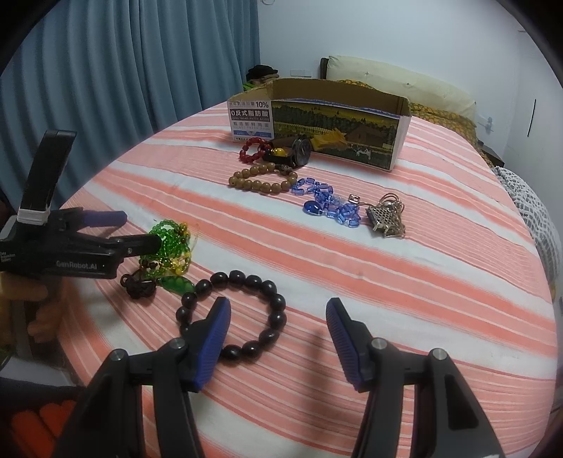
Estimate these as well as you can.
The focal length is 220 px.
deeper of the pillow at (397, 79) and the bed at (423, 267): the pillow
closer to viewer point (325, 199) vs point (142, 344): point (142, 344)
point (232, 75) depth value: 60 inches
